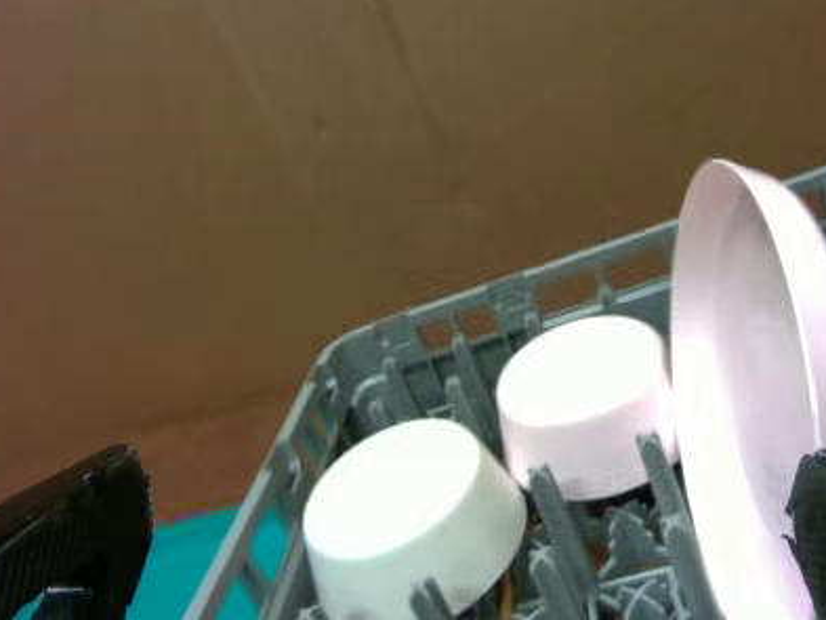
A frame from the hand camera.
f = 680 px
Aligning the TCP with the plate at pixel (761, 368) requires a shift to the right.
The along-axis distance from the fingertips to the plate at pixel (761, 368) works out to 17.8cm.
